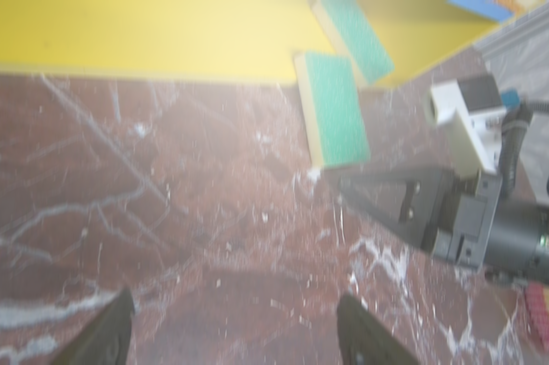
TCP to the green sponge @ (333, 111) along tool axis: 213 mm
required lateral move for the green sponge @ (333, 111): right
